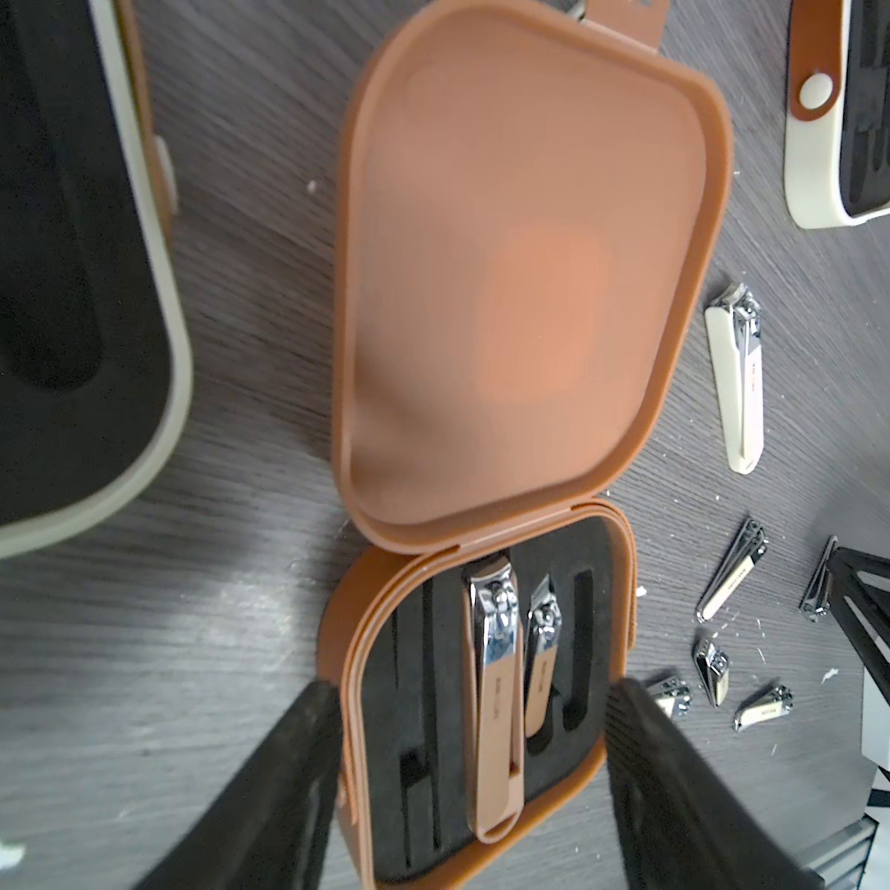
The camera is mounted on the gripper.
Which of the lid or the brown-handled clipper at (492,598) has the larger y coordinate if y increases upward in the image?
The lid

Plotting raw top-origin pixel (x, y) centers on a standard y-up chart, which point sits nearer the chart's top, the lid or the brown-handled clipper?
The brown-handled clipper

